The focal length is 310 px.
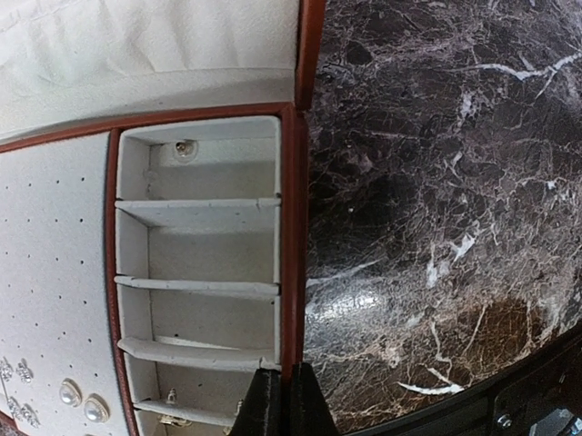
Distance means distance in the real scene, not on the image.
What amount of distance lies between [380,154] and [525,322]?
170mm

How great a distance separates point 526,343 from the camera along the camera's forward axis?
0.177m

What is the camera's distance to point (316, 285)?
17.3 cm

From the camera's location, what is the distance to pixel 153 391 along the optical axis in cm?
9.6

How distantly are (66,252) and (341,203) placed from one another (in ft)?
0.447

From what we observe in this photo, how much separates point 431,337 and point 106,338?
0.596ft

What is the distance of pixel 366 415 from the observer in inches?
7.00

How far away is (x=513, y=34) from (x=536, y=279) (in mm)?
188

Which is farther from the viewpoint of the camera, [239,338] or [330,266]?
[330,266]

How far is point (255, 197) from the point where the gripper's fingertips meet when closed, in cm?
6.0

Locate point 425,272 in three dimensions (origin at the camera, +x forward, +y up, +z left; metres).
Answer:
(0.173, -0.032, -0.086)

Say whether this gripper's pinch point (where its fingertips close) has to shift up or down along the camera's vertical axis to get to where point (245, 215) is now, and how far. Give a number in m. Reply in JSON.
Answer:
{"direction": "up", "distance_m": 0.053}

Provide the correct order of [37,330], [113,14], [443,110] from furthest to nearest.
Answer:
[443,110] → [37,330] → [113,14]

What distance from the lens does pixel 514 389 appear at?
0.578 feet

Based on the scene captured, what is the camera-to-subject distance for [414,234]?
0.565 ft

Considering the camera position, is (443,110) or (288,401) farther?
(443,110)

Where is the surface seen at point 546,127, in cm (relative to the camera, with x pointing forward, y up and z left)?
(16.9, 6.9, -20.0)

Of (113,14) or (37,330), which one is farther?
(37,330)

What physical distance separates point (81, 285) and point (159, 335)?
0.033 meters

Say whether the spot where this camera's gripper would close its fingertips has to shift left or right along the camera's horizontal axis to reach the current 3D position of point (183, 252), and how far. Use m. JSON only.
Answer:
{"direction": "left", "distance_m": 0.034}

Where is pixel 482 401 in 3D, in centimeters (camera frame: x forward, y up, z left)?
(17.9, -14.3, -15.6)

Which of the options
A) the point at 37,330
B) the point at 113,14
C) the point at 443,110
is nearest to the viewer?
the point at 113,14

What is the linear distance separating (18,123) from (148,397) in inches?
5.21

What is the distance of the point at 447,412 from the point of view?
0.179 meters

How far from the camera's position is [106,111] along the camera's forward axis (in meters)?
0.104

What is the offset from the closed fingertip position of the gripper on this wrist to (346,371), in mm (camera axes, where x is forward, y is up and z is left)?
(82, -43, -39)

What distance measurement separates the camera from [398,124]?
16.9cm
